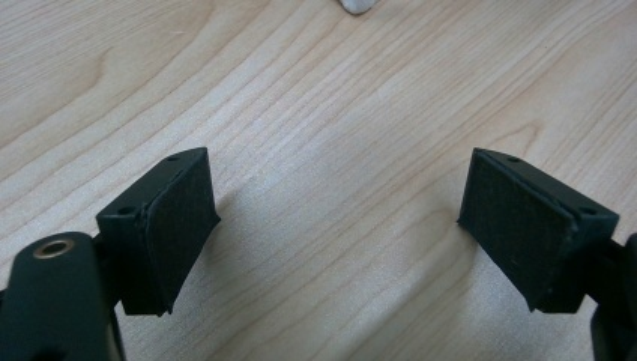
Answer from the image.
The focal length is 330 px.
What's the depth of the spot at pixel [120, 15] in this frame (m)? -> Around 0.140 m.
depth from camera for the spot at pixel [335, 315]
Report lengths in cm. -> Depth: 9.5 cm.
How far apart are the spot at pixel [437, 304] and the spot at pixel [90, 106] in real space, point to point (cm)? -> 14.0 cm
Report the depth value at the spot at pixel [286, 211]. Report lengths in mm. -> Its depth is about 107 mm.
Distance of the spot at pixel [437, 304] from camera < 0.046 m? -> nope
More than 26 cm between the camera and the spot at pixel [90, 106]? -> nope
